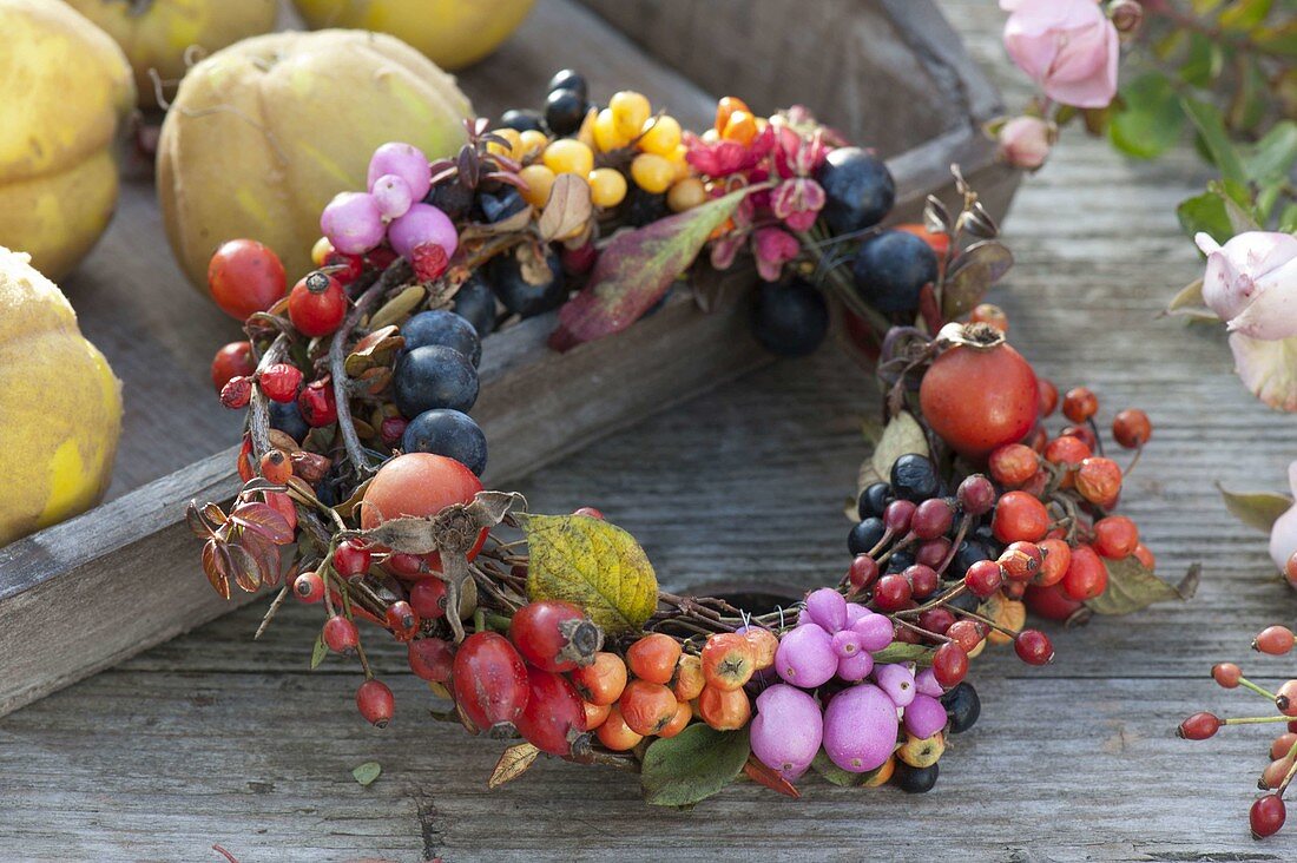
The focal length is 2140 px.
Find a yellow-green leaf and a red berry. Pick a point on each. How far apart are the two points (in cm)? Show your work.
Yellow-green leaf: at (591, 570), depth ≈ 46.9 cm
Red berry: at (489, 680), depth ≈ 44.7 cm
Difference across the image ≈ 3.0 cm
Depth difference = 46.9 − 44.7 = 2.2 cm
Straight-line distance = √(difference across the image² + depth difference²) = √(3.0² + 2.2²) = 3.7 cm
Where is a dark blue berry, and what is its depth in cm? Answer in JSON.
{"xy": [894, 270], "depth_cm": 55.0}
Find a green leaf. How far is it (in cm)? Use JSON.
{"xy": [638, 272], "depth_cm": 54.5}
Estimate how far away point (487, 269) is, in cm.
55.3
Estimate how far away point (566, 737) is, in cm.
45.6
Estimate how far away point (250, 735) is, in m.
0.510
